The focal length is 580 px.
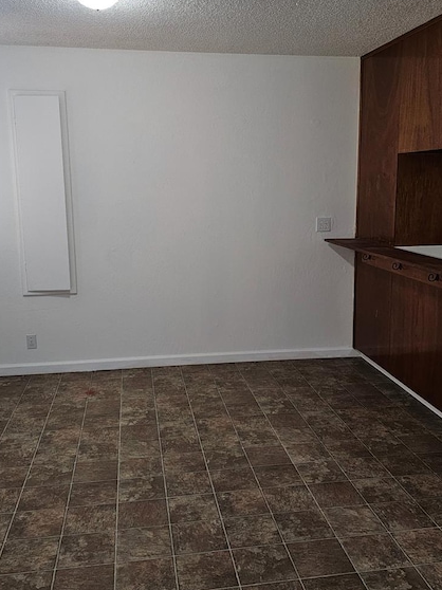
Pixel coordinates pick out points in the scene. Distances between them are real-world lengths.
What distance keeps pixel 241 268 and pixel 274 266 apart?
277mm

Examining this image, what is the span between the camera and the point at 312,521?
260cm

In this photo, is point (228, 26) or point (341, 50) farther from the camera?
point (341, 50)

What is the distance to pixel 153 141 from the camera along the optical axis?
4474 mm

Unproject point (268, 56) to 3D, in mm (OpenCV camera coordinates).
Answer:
(367, -1854, 4499)

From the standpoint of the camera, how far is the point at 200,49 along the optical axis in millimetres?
4312

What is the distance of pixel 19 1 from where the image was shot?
10.3 ft

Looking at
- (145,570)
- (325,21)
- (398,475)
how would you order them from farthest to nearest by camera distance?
(325,21) → (398,475) → (145,570)

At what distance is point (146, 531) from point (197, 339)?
2.36m

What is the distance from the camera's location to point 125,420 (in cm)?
376

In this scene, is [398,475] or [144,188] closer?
[398,475]

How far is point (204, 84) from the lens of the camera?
14.7ft

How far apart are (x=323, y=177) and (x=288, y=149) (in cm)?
37

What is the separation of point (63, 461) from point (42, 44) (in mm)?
2903

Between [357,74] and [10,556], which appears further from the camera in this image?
[357,74]

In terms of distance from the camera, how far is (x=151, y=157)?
450 centimetres

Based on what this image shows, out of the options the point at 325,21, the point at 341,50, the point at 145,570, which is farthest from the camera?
the point at 341,50

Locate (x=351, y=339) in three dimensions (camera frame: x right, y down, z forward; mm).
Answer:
(1135, 389, 5039)

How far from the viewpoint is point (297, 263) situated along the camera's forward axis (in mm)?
4834

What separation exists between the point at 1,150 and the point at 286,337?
267 cm

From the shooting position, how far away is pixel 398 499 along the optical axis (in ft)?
9.07

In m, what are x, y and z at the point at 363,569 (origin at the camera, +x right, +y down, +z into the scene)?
(0.55, 1.07, 2.27)

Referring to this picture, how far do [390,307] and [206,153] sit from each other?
184cm
